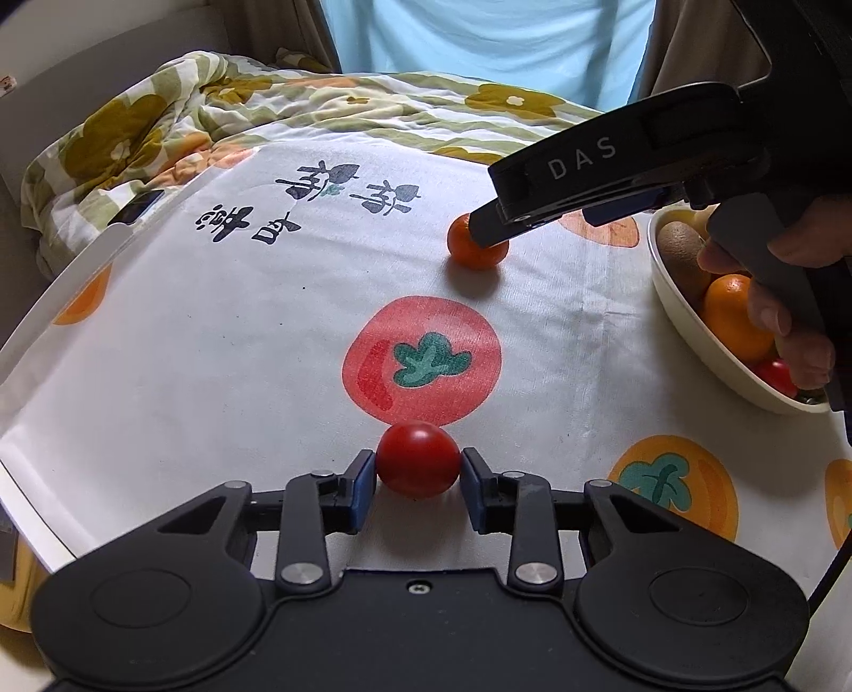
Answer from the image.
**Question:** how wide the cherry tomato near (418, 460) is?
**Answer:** 1.2 inches

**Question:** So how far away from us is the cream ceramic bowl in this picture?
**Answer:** 7.4 inches

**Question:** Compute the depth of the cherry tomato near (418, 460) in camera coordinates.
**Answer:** 5.3 inches

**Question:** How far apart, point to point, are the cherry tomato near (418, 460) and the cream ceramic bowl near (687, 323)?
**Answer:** 6.8 inches

